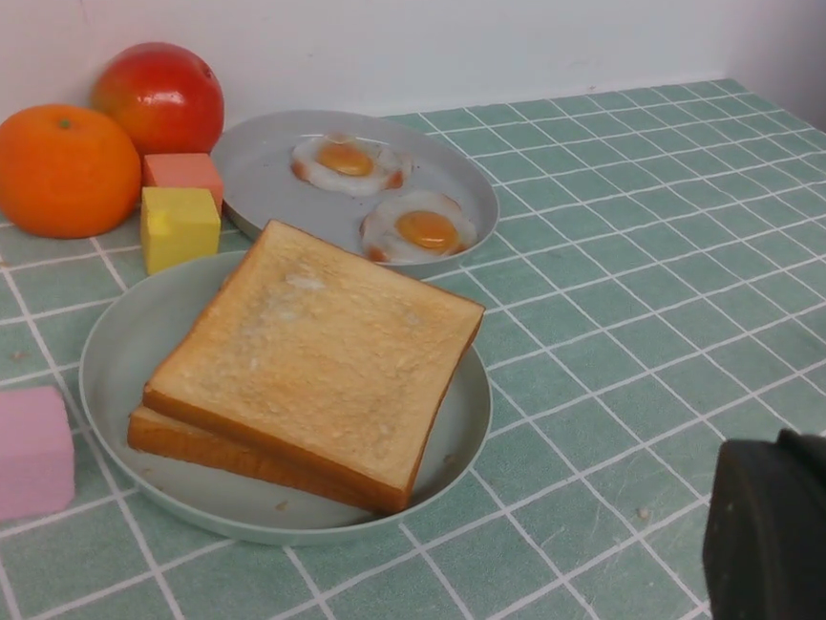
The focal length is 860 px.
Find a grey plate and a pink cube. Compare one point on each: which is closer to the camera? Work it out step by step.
Grey plate: pixel (217, 499), depth ≈ 34.7 cm
Pink cube: pixel (17, 427), depth ≈ 31.5 cm
Comparison: 31.5 < 34.7
Closer to the camera: pink cube
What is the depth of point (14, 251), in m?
0.448
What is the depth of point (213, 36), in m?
0.558
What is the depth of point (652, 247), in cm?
60.8
